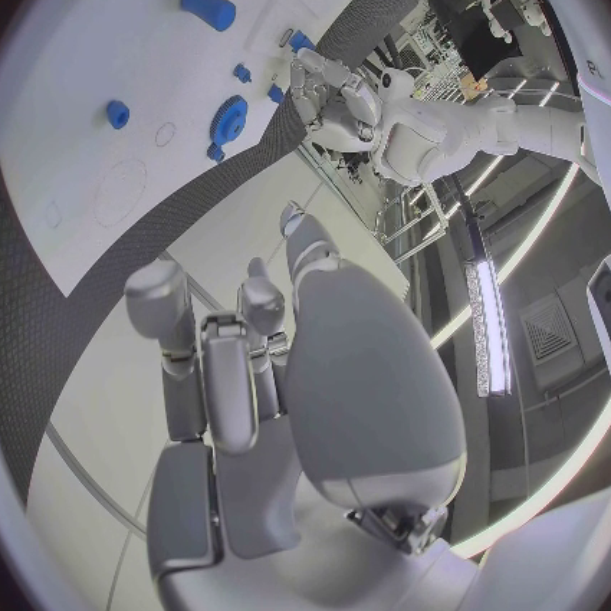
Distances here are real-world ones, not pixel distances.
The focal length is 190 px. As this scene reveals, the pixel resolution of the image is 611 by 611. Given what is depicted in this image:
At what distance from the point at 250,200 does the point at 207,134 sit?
3.292ft

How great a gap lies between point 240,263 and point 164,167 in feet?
3.213

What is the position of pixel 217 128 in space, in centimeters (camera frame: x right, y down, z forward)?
(-11.5, -18.0, 19.6)

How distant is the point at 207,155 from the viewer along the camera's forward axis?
242 mm

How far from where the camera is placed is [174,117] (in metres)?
0.133

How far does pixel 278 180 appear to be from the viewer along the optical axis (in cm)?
121.6

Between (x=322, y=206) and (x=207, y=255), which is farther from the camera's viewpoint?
(x=322, y=206)

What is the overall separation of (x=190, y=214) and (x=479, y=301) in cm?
86.5

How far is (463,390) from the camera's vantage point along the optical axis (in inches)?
70.12

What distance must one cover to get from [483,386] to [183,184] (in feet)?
2.792

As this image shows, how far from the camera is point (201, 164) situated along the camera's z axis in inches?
9.74

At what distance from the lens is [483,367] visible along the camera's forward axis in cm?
45.6

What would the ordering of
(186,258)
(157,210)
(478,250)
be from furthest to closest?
(186,258), (478,250), (157,210)

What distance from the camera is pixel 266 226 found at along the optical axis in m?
1.215

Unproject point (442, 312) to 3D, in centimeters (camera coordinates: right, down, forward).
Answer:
(181.1, 8.9, 220.6)

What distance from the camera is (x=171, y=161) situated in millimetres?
179

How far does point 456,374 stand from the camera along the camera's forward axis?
1.931 m

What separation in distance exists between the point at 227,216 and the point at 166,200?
0.889 m

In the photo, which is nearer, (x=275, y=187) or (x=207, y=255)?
(x=207, y=255)

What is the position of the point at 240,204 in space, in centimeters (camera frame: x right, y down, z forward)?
(-39.6, -48.5, 108.7)

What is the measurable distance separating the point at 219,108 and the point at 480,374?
82.0 cm

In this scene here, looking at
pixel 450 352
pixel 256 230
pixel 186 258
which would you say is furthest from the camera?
pixel 450 352

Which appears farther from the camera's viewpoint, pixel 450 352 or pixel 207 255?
pixel 450 352
